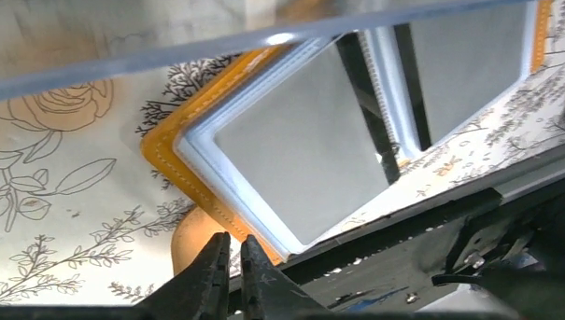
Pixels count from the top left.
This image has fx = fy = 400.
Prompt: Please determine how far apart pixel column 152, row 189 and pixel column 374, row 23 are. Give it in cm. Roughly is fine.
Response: My estimate is 9 cm.

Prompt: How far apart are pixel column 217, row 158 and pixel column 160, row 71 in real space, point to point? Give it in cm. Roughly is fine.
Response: It comes to 3 cm.

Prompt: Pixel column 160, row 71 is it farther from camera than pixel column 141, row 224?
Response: no

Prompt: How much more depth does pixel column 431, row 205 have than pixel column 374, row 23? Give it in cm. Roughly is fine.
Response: Around 12 cm deeper.

